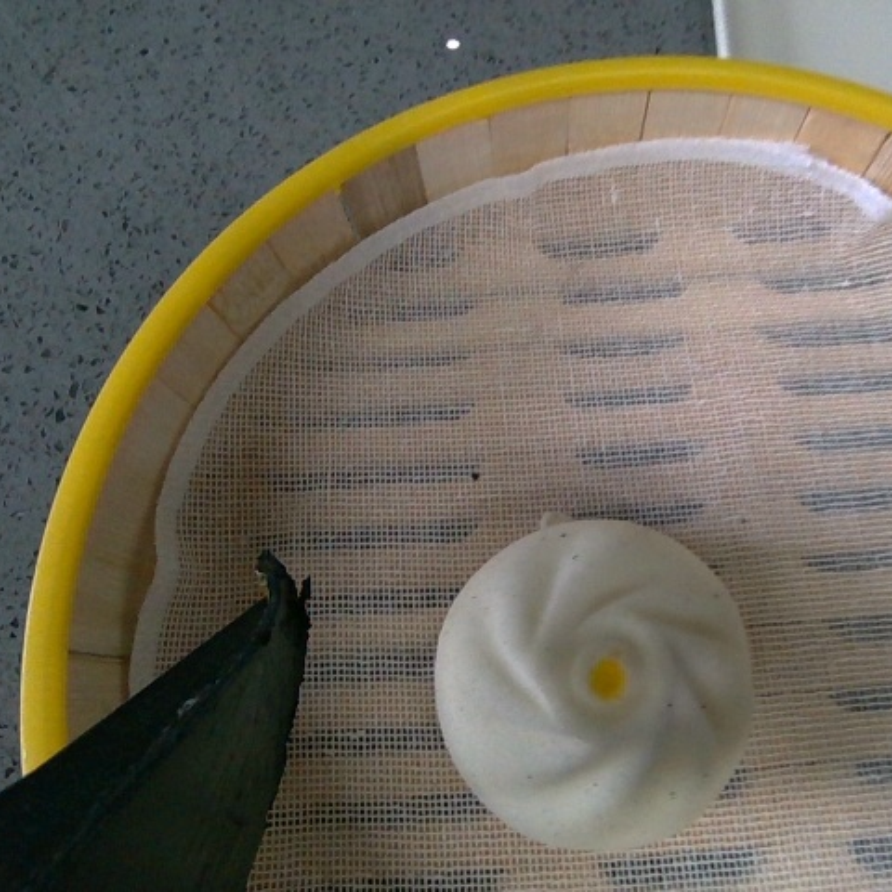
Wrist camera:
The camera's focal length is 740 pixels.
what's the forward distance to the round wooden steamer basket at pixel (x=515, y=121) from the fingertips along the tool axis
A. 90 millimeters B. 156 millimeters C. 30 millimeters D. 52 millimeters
A
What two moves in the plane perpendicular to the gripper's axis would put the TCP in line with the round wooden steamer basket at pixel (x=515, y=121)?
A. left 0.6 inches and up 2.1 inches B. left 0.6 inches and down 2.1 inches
A
